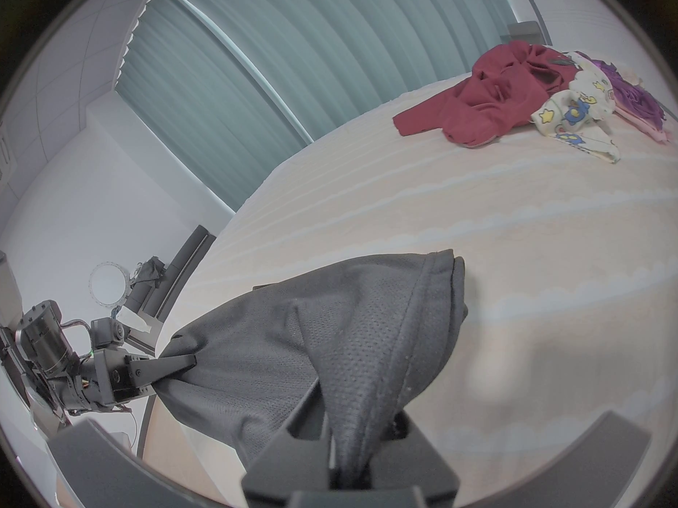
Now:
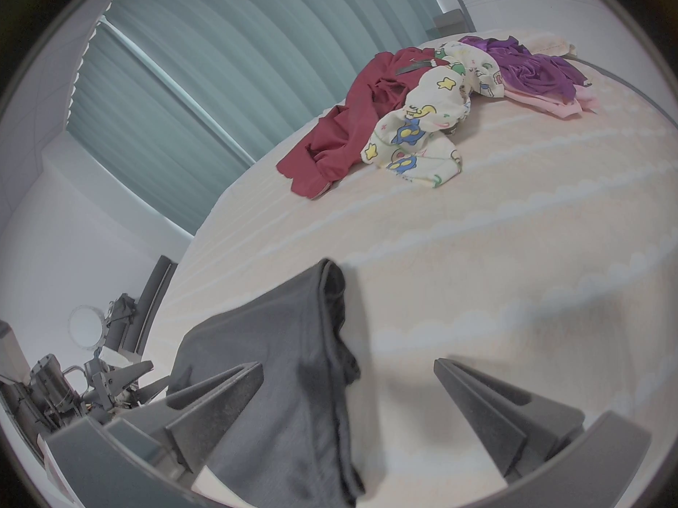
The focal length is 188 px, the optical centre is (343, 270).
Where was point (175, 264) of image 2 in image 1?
[213, 235]
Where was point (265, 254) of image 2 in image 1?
[418, 193]
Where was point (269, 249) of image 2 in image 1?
[423, 188]
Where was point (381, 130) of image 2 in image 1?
[560, 101]
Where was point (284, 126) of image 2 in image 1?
[350, 109]
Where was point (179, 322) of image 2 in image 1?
[231, 283]
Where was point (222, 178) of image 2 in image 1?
[275, 155]
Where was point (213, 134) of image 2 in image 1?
[273, 107]
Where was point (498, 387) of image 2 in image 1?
on the gripper
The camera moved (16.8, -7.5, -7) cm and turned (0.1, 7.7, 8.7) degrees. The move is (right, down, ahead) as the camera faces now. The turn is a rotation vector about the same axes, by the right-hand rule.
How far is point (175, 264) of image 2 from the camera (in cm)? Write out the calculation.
In image 1: (213, 235)
Lens distortion: too large to triangulate
Estimated depth ≈ 187.8 cm
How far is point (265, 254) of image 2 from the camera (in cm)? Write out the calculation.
In image 1: (418, 193)
Lens distortion: too large to triangulate
Estimated depth ≈ 28.2 cm
